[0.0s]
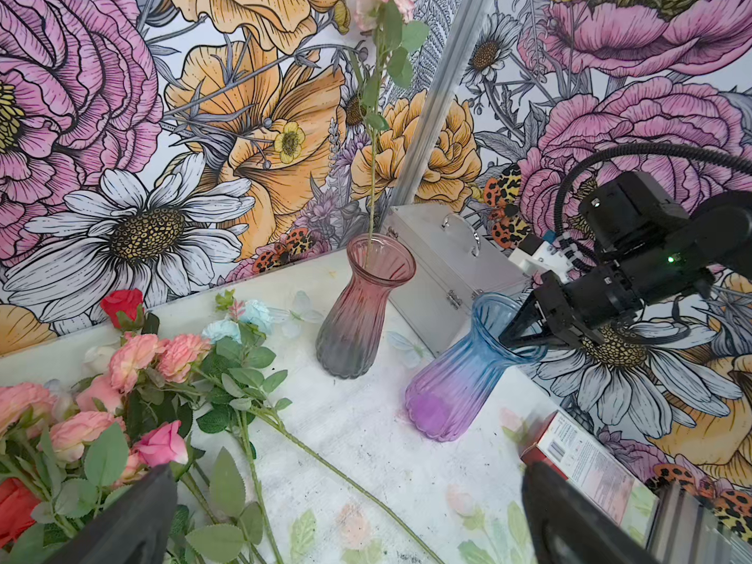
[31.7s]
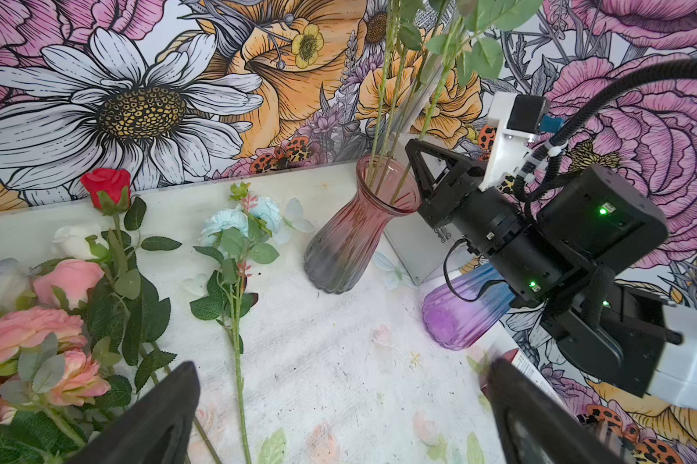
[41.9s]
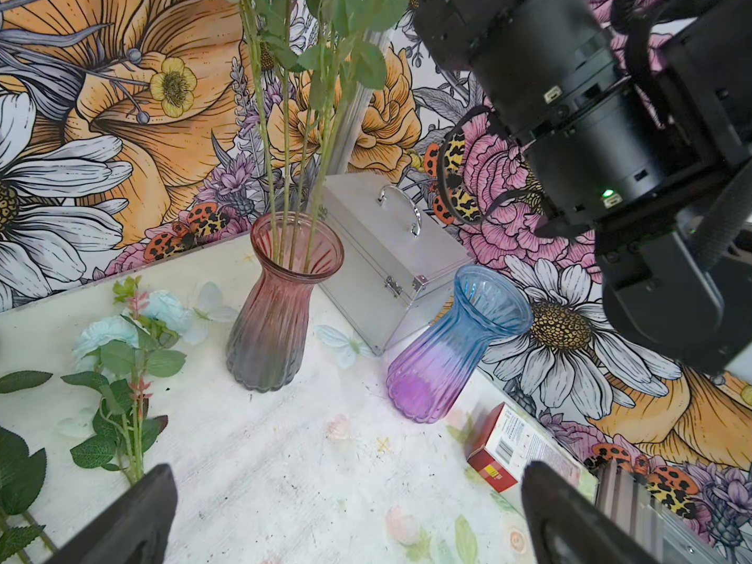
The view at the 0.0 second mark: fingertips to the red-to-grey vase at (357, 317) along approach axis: 380 mm
